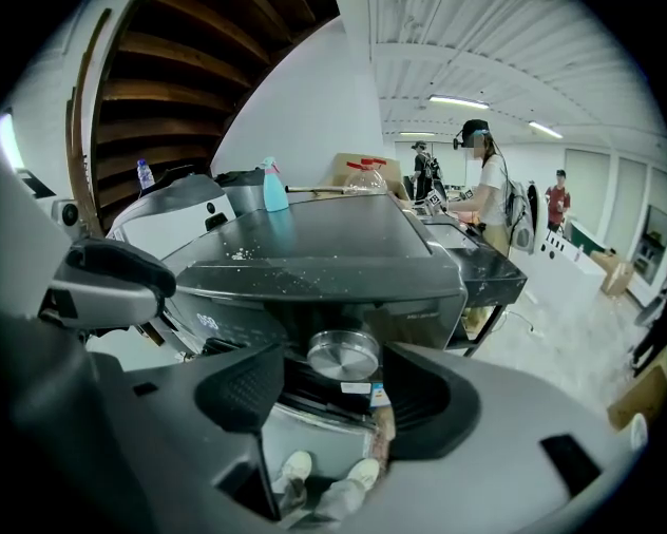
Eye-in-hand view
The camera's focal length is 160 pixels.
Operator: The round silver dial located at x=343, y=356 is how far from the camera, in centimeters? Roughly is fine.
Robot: approximately 12 centimeters
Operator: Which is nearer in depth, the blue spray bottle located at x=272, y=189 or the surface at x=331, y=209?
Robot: the surface at x=331, y=209
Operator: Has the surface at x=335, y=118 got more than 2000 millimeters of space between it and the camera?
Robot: no
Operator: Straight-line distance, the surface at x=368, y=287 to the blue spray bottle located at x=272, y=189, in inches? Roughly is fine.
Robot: approximately 21 inches
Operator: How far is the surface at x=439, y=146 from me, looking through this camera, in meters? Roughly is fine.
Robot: approximately 4.34 meters
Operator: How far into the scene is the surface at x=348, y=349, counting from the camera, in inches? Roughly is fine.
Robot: approximately 5 inches
